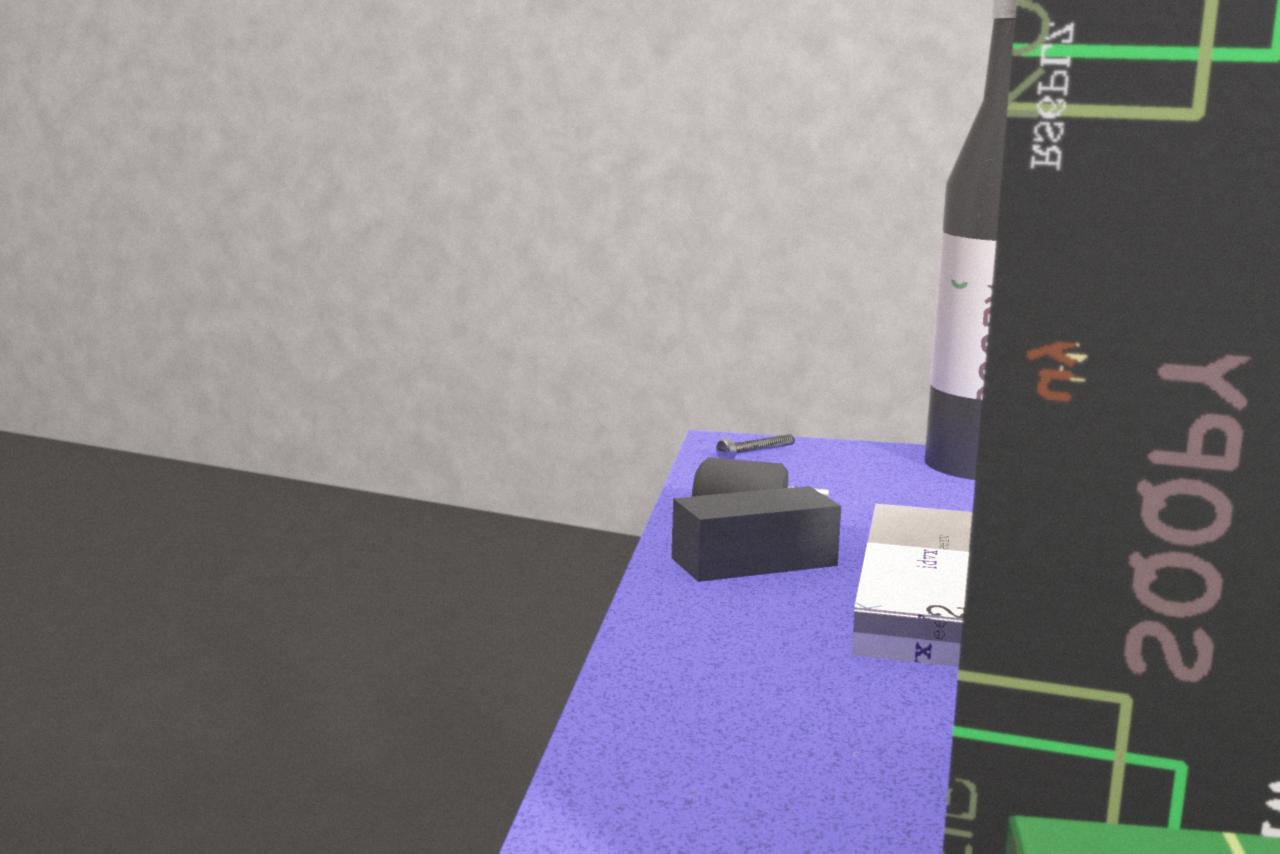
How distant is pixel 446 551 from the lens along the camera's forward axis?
320.4cm

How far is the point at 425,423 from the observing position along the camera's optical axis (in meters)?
3.507

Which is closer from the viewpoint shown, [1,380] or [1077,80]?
[1077,80]

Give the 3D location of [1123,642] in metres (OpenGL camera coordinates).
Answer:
(0.083, -0.037, -0.244)

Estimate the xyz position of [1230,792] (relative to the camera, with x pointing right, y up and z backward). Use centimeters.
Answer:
(10.2, -6.3, -24.5)

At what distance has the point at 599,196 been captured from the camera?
10.441 feet

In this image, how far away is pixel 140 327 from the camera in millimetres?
3805

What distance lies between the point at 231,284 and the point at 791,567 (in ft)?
10.876

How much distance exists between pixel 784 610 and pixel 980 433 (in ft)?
0.922

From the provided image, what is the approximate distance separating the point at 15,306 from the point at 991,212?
12.582ft

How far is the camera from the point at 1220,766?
0.801ft

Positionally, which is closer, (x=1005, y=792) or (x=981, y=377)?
(x=1005, y=792)

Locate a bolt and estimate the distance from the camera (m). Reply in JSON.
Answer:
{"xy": [751, 446], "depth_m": 0.708}

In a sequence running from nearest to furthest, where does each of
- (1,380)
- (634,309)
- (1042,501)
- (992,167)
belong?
(1042,501)
(992,167)
(634,309)
(1,380)

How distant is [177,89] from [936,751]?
11.595ft

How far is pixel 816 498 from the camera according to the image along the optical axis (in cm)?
56.4

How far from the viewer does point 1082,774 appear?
0.826 feet

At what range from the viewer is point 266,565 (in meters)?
3.090
